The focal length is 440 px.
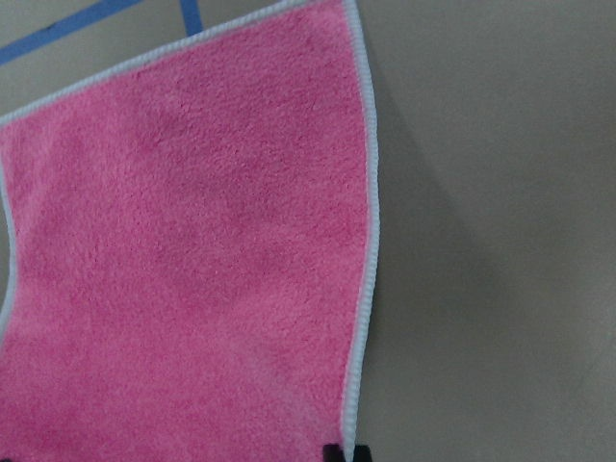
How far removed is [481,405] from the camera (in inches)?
8.49

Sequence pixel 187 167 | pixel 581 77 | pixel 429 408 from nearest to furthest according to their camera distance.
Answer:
pixel 581 77, pixel 429 408, pixel 187 167

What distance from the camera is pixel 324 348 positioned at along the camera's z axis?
8.37 inches

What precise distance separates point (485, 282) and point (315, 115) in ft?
0.381

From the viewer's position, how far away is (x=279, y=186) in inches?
9.12

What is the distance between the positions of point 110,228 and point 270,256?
104 mm

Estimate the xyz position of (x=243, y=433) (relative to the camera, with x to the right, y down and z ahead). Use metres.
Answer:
(-0.032, 0.101, 0.219)

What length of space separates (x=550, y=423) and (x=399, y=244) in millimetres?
108

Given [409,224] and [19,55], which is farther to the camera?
[19,55]

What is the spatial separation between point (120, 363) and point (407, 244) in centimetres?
17.3

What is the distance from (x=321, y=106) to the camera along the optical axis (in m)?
0.223

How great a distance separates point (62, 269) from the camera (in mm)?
275

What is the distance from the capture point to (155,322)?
0.250m

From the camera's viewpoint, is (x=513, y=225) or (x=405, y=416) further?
(x=405, y=416)

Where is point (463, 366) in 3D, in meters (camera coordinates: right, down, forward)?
(0.076, 0.067, 0.216)

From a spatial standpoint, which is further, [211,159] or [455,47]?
[211,159]

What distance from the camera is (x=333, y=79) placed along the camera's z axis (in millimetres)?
221

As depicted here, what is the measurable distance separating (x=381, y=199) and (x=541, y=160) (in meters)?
0.074

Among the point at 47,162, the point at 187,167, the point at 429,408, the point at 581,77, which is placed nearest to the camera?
the point at 581,77

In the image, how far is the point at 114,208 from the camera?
26.2 cm

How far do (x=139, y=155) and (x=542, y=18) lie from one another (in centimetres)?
21.5

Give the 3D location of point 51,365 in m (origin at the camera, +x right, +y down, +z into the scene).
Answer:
(-0.156, 0.083, 0.269)

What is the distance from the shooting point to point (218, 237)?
0.242m
